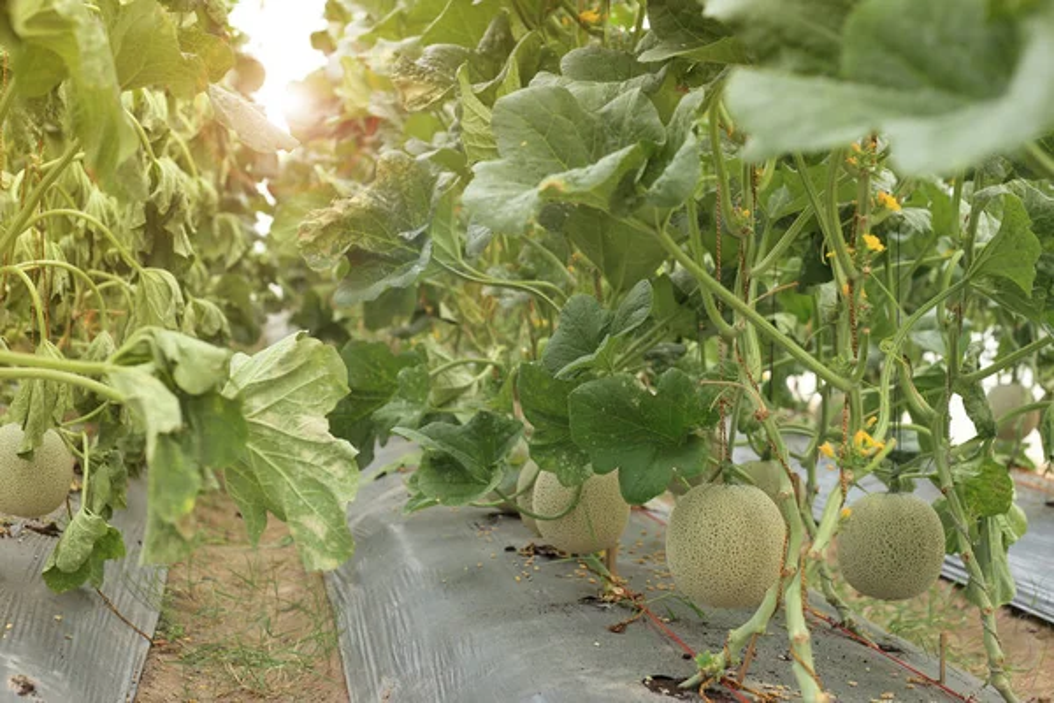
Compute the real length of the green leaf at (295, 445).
22cm
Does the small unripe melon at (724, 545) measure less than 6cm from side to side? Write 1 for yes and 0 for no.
0
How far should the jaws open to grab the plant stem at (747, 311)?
1cm
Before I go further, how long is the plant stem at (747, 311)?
27cm
